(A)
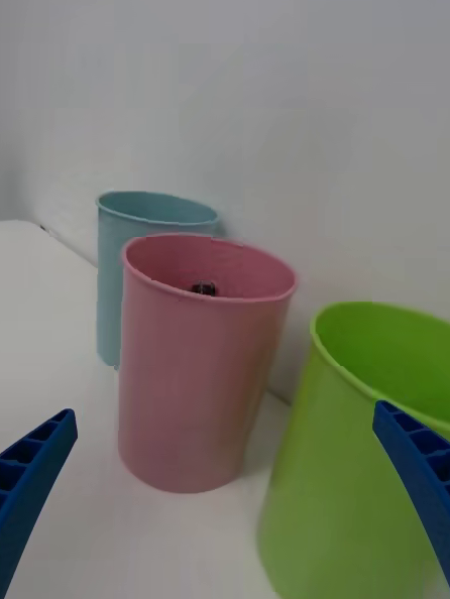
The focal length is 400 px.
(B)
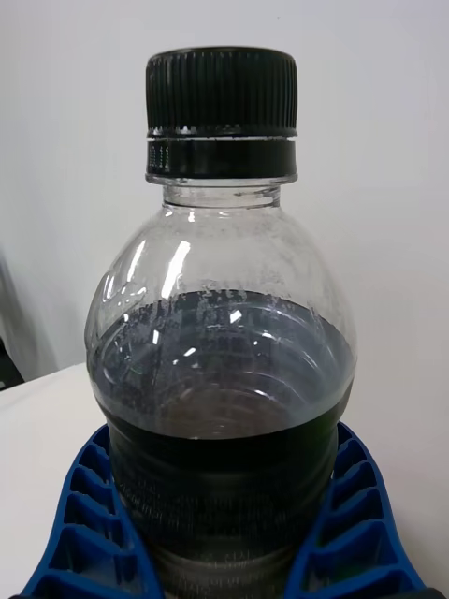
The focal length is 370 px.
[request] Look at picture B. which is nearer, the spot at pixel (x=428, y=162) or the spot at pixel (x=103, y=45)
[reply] spot at pixel (x=428, y=162)
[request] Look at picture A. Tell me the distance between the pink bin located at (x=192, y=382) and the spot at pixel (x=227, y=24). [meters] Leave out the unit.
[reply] 0.448
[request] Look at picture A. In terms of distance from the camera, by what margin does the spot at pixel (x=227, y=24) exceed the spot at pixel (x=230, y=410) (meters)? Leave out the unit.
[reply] 0.133
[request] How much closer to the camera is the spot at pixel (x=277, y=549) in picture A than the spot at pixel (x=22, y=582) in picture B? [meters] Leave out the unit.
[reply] 0.128
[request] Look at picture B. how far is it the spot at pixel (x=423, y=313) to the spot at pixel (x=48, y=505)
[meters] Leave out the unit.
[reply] 0.589
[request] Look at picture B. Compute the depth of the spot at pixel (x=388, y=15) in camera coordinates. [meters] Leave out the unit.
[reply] 0.250
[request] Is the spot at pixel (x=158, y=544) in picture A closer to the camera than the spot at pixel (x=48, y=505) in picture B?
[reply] Yes.
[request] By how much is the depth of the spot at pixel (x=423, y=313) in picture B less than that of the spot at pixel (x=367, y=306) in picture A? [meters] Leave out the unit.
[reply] 0.065
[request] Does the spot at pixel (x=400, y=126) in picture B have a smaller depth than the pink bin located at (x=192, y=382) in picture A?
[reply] Yes.
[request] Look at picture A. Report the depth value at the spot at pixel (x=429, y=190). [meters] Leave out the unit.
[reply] 0.385
